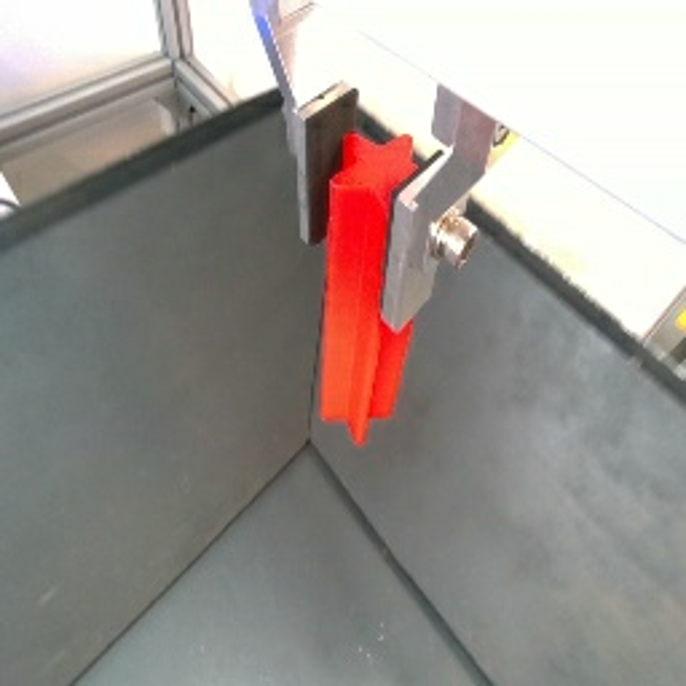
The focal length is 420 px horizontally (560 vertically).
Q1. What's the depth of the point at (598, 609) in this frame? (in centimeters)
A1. 28.4 centimeters

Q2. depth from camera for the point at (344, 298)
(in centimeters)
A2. 15.0 centimeters

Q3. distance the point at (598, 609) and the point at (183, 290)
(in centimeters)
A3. 34.0 centimeters

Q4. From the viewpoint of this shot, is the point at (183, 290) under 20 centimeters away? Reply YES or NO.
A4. NO

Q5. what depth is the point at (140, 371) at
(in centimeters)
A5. 30.1 centimeters

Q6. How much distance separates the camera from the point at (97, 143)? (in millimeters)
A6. 750 millimeters

